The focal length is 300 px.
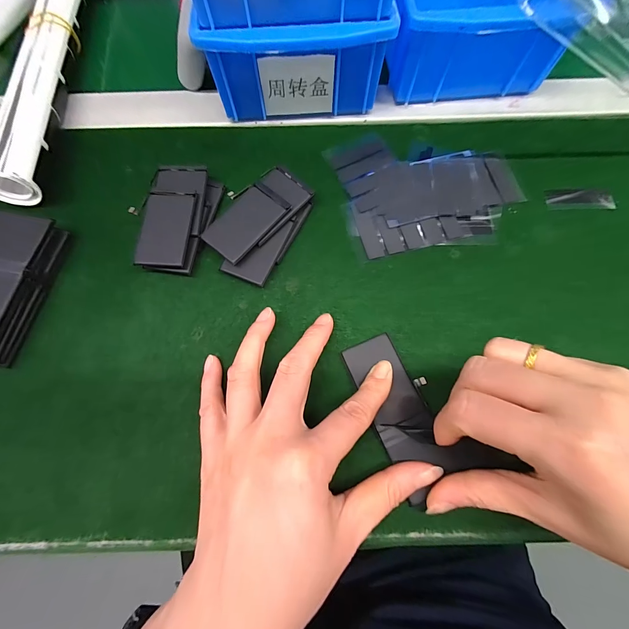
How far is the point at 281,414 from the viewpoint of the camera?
0.15 metres

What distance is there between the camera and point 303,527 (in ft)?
0.42

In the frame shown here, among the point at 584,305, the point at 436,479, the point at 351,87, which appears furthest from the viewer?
the point at 351,87

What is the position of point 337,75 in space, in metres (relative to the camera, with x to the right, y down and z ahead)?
(0.017, -0.174, 0.221)

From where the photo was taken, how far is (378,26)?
194mm

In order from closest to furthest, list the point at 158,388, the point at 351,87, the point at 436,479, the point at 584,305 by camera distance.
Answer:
the point at 436,479 < the point at 158,388 < the point at 584,305 < the point at 351,87

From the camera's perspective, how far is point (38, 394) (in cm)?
19.2

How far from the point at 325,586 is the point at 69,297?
229mm

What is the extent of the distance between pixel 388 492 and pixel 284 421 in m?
0.07

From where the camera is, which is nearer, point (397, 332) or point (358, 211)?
point (397, 332)

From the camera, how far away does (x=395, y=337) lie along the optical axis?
0.660 ft

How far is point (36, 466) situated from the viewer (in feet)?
0.58

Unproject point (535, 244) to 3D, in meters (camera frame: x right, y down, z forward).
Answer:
(0.161, -0.051, 0.221)

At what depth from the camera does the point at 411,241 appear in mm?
221

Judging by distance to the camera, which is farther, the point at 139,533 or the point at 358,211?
the point at 358,211

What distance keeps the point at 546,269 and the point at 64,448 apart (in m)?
0.33

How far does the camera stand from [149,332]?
202mm

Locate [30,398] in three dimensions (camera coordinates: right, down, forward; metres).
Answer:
(-0.179, 0.053, 0.192)

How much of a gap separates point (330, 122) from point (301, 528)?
282 mm

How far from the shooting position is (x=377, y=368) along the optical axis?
185 millimetres

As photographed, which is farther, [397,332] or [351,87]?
[351,87]

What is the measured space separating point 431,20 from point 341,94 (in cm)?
7.0

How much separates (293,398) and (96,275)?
16.9cm
